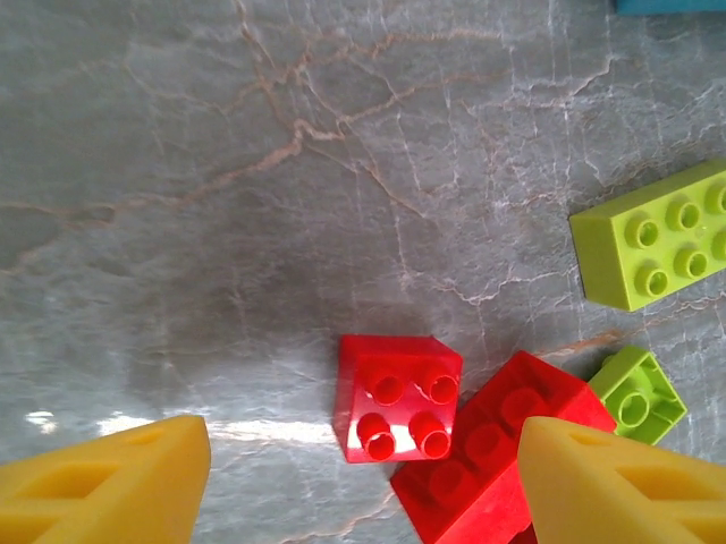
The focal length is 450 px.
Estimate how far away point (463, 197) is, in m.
0.14
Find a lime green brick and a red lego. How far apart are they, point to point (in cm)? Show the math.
Lime green brick: pixel (649, 243), depth ≈ 13.5 cm
Red lego: pixel (397, 396), depth ≈ 11.9 cm
Difference across the image ≈ 8.9 cm
Depth difference = 13.5 − 11.9 = 1.6 cm
Total distance = √(difference across the image² + depth difference²) = √(8.9² + 1.6²) = 9.0 cm
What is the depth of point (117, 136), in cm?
11.3
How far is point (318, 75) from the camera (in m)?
0.12
